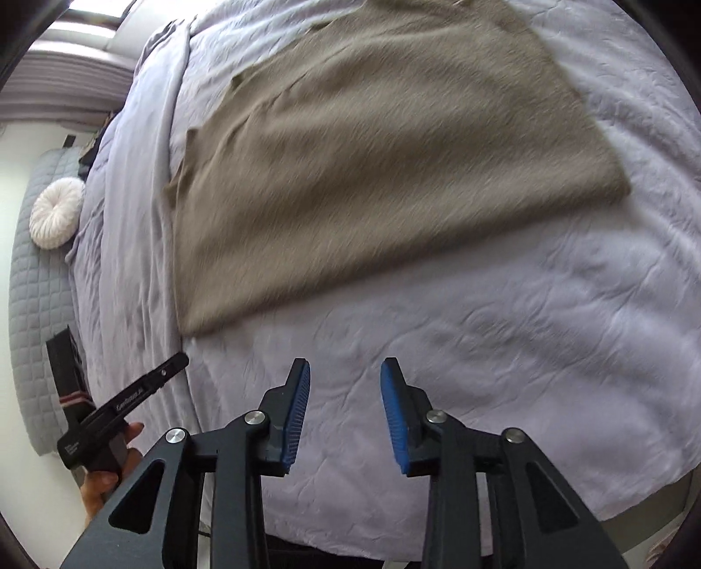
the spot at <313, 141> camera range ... 18.3 cm.
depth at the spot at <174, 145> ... 29.9 cm.
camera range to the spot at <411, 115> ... 14.7 cm.
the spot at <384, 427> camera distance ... 16.2 cm.
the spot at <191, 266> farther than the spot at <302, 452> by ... 6.3 cm.
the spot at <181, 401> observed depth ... 27.1 cm.
